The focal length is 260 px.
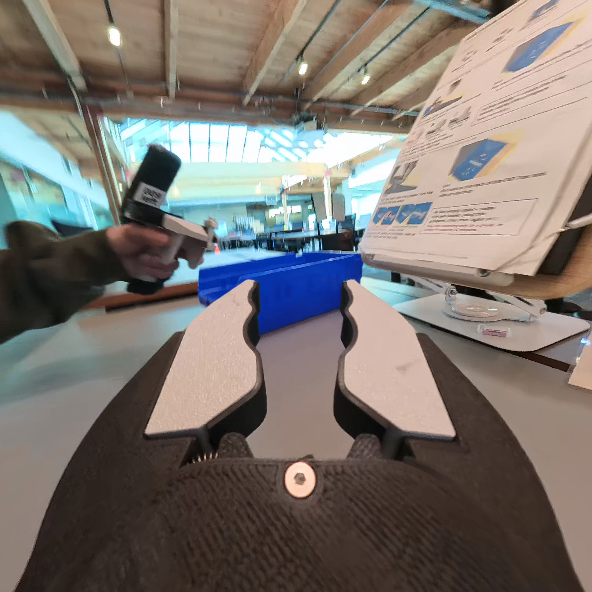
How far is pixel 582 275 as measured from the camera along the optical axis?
0.212m

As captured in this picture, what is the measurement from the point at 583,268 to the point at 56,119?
6.789 metres

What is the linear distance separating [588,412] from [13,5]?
5204mm

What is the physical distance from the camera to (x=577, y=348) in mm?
298

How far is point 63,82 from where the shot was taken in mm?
3740

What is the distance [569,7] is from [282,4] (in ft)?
13.533

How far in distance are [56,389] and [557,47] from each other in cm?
71.3

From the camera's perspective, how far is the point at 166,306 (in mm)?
672

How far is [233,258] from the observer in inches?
52.40

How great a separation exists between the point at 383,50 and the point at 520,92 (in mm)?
5171

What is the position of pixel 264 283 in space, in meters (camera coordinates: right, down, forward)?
(-0.050, -0.020, 0.404)

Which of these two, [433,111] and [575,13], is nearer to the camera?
[575,13]

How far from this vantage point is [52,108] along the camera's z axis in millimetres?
3789

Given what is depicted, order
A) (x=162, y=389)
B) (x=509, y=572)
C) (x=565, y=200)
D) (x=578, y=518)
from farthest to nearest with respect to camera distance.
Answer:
(x=565, y=200), (x=578, y=518), (x=162, y=389), (x=509, y=572)

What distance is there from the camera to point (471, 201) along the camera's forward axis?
1.028 feet

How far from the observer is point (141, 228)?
1.070 ft

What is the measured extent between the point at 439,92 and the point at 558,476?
0.565 metres

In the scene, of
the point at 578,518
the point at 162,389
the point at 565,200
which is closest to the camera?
the point at 162,389

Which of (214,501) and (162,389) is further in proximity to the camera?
(162,389)

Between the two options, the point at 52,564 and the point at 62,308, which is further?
the point at 62,308

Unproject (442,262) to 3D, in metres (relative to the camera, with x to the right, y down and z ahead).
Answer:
(0.178, -0.041, 0.313)

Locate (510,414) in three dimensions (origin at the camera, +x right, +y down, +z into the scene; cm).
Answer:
(17.8, 9.9, 21.2)

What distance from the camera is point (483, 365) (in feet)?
0.931
